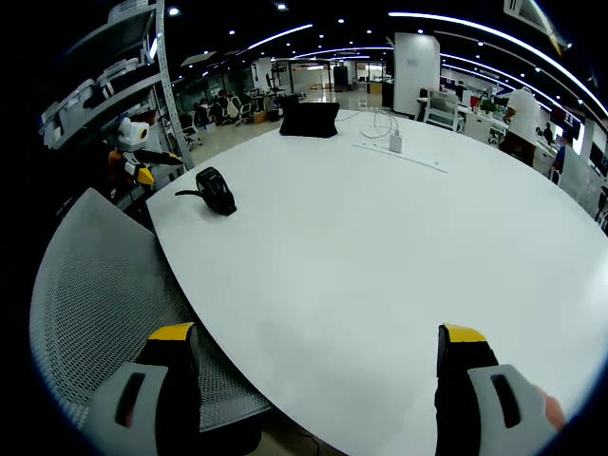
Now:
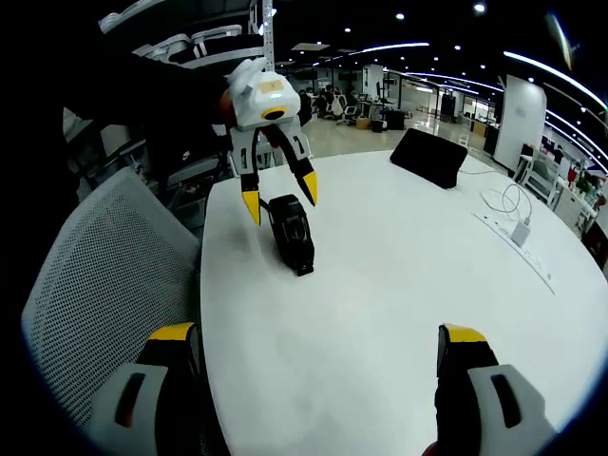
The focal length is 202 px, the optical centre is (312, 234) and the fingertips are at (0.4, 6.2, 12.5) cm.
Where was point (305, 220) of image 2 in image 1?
[221, 177]
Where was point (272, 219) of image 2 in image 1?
[200, 187]
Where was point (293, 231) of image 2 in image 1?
[215, 184]
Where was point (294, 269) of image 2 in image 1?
[225, 213]
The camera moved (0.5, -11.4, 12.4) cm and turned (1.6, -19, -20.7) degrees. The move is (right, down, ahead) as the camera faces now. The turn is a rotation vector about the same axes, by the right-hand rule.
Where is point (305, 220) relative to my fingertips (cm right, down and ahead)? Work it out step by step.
In image 1: (221, 177)
Lens distortion: too large to triangulate
Depth ≈ 26.2 cm
Right of the camera = (x − centre x) × depth ÷ focal length = (305 − 312) × 26.2 ÷ 202 = -0.9 cm
Down from the camera = (y − centre y) × depth ÷ focal length = (220 − 234) × 26.2 ÷ 202 = -1.8 cm
Offset = (right, down, depth) − fingertips = (-0.9, -1.8, 26.2) − (0.4, 6.2, 12.5) = (-1.3, -8.0, 13.7) cm
Would closing now pinch that exact spot? no
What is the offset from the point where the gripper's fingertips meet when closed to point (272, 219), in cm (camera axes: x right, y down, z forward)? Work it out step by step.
In image 1: (200, 187)
Lens distortion: too large to triangulate
Depth ≈ 27.3 cm
Right of the camera = (x − centre x) × depth ÷ focal length = (272 − 312) × 27.3 ÷ 202 = -5.4 cm
Down from the camera = (y − centre y) × depth ÷ focal length = (219 − 234) × 27.3 ÷ 202 = -2.0 cm
Offset = (right, down, depth) − fingertips = (-5.4, -2.0, 27.3) − (0.4, 6.2, 12.5) = (-5.8, -8.2, 14.8) cm
Would closing now pinch that exact spot? no
